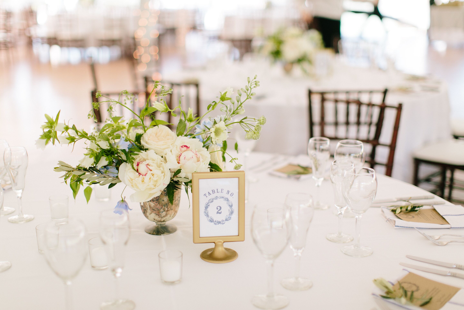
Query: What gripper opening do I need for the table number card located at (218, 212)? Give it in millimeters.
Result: 105 mm
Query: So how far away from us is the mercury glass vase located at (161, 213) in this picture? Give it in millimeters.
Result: 1467 mm
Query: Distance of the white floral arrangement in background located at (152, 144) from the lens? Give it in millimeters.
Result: 1368 mm
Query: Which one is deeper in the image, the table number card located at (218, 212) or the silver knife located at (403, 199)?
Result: The silver knife
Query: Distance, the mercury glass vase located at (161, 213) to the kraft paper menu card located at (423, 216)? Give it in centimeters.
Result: 60.9 cm
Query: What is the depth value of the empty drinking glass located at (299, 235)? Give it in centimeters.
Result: 123.7 cm
